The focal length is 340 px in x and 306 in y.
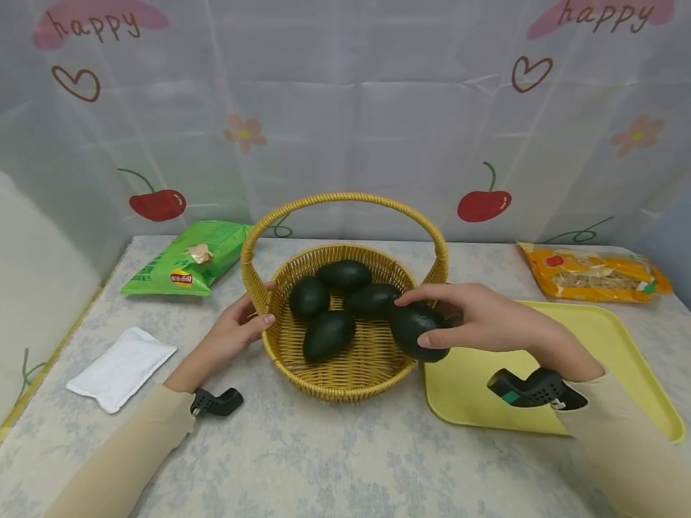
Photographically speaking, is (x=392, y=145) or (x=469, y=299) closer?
(x=469, y=299)

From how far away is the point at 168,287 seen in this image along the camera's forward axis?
1.766 ft

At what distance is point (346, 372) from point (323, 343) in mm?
62

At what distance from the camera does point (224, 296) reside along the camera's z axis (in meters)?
0.587

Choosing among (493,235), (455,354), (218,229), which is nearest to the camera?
(455,354)

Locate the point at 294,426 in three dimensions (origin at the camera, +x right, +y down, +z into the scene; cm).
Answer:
(-6.6, 23.8, 43.6)

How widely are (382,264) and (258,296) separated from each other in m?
0.216

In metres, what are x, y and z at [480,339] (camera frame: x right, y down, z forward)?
(0.130, 0.086, 0.340)

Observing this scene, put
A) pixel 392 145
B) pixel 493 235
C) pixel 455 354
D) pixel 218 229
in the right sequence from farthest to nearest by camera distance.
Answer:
pixel 493 235, pixel 218 229, pixel 392 145, pixel 455 354

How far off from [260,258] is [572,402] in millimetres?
520

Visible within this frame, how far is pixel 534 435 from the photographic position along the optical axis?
43.3 centimetres

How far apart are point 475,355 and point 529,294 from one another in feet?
0.613

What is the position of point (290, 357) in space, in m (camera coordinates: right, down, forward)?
(-0.082, 0.161, 0.501)

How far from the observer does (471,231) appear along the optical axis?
0.697 meters

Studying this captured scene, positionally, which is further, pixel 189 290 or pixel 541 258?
pixel 541 258

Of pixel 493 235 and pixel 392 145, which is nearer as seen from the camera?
pixel 392 145

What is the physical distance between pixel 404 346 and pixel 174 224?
546 mm

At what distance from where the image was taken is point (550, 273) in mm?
598

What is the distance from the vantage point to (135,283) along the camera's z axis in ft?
1.795

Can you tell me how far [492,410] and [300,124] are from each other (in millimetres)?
520

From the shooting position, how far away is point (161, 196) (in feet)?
2.066

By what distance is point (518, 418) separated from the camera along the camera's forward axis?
1.457 feet

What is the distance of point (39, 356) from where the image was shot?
479 millimetres
